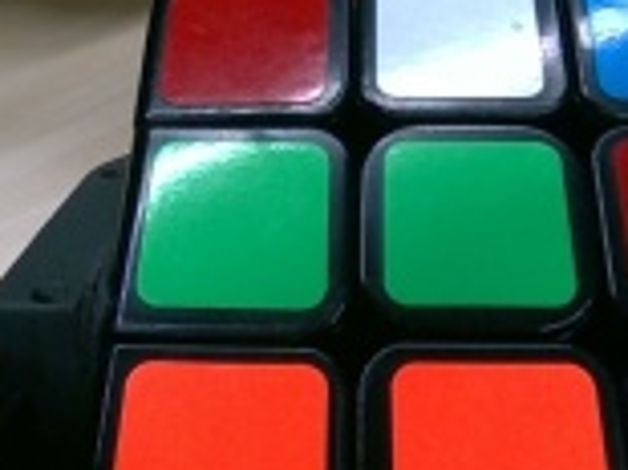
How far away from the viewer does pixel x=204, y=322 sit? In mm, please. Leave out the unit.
62
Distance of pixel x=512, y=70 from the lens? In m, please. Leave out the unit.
0.070
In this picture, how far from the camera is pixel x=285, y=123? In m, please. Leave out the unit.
0.070
